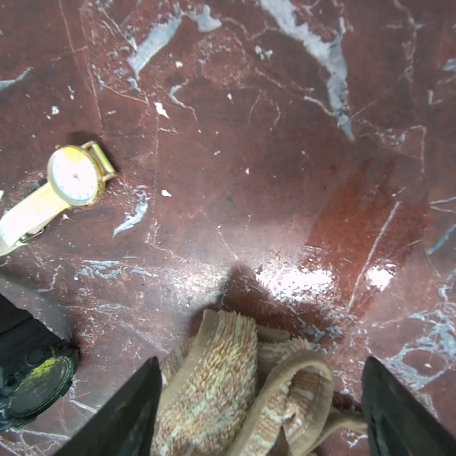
**How far should the fingers shift up or down, in the wrist frame, to be in line with the gold watch at <75, 178> (centimetres)?**
You need 4.7cm up.

**What's the left-right separation from the fingertips to the beige cloth at <217, 355> (centimetres)?**
Approximately 2.1cm to the left.

**Is the gripper going to be short of the gold watch at <75, 178> even after moving 4cm in the direction it points?**
Yes

**I'm aiming for the gold watch at <75, 178>: left or right from here?**
Left for the gold watch at <75, 178>.

**What's the approach-axis offset to the beige cloth at <217, 355> from the fingertips (centimetres)?**
2.2cm more.

